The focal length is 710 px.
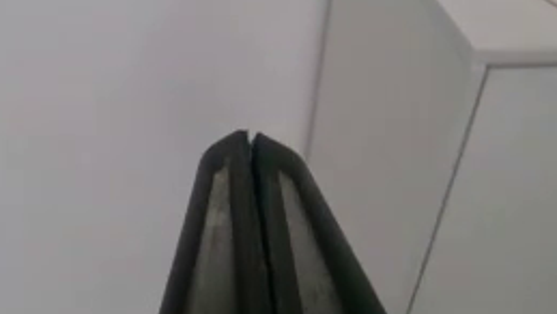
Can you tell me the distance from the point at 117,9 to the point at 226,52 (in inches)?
4.03

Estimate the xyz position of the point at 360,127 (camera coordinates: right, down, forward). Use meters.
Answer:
(0.057, -0.021, 0.520)

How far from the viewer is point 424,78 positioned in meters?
0.398

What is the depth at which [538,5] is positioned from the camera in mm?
379

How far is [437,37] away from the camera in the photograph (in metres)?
0.379

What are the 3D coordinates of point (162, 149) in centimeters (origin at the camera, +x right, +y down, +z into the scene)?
(-11.3, -0.8, 66.9)

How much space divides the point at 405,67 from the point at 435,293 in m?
0.137

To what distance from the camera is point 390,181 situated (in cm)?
46.1

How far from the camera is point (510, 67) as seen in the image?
1.117ft

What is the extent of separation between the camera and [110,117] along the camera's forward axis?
638 millimetres

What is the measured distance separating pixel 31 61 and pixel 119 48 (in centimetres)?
7.7

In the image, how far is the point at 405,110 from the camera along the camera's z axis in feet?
1.410

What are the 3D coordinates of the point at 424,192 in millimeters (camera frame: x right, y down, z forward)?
(80, 20, 403)

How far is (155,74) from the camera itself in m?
0.621

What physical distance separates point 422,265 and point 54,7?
36.0 cm

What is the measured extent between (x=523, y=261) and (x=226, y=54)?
30.8 centimetres

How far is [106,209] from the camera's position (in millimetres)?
701
